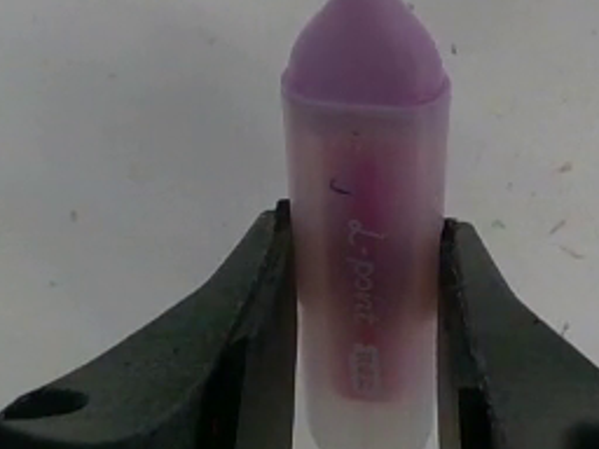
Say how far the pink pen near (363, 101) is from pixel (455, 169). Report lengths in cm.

25.4 centimetres

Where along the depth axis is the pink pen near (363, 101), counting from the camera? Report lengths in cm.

12.3 centimetres

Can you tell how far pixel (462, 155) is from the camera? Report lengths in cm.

36.9 centimetres

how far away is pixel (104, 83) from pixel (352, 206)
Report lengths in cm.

20.4 centimetres

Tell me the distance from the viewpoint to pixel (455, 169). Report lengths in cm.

37.1 centimetres

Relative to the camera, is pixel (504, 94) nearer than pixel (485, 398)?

No

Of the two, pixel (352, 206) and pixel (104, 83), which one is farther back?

Pixel (104, 83)

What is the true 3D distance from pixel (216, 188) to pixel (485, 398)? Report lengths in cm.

27.1 centimetres

